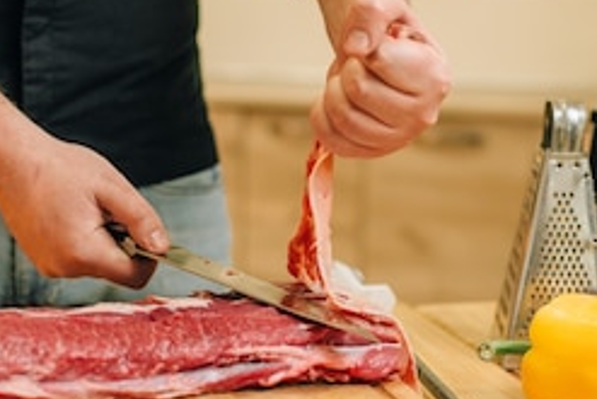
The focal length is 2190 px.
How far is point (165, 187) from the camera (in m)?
1.790
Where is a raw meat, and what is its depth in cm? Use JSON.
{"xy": [136, 342], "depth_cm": 134.3}
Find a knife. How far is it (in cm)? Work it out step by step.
Position in the image: (247, 286)
Edge pixels: (109, 233), (383, 339)
Apparent span = sqrt((383 - 109)^2 + (339 - 233)^2) = 294 px
Real span: about 19.1 cm
Distance from the camera = focal length * real span / apparent span = 2190 * 19.1 / 294 = 142.3 cm
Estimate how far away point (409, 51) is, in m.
1.352
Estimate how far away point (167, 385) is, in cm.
132.3
